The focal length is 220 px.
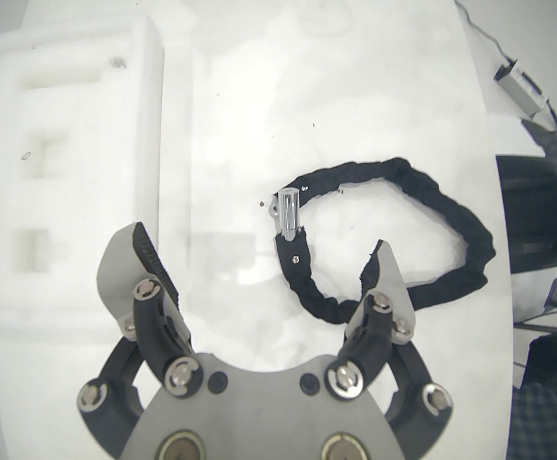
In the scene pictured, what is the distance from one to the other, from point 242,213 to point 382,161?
6.54 inches

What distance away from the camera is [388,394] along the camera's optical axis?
221 mm

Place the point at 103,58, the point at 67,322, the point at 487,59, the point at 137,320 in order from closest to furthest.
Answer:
the point at 137,320 < the point at 67,322 < the point at 103,58 < the point at 487,59

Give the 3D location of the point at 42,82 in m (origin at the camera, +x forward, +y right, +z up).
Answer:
(0.184, -0.241, 0.151)

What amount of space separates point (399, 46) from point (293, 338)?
0.369 m

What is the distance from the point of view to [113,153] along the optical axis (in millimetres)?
180

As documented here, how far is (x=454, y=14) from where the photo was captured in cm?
28.1

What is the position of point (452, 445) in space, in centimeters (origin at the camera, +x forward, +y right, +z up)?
(22.3, 20.0, -24.5)

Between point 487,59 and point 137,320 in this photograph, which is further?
point 487,59

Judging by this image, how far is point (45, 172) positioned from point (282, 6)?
0.325 meters

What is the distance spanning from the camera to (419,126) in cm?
25.5

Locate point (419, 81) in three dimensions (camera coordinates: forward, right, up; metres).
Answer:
(0.262, 0.173, 0.182)

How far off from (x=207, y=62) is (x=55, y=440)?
44.3cm

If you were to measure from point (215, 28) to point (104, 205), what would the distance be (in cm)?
24.0

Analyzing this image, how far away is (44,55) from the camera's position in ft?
0.599

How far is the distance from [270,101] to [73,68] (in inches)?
8.05

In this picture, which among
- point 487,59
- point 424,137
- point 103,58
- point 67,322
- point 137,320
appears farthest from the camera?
point 487,59

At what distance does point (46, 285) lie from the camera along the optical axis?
0.545 feet

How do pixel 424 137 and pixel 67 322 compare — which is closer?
pixel 67 322

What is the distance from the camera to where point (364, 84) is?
25.3cm

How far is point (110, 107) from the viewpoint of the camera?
7.30 inches

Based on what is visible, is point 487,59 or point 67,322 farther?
point 487,59

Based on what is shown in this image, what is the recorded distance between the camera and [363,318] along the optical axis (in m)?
0.082
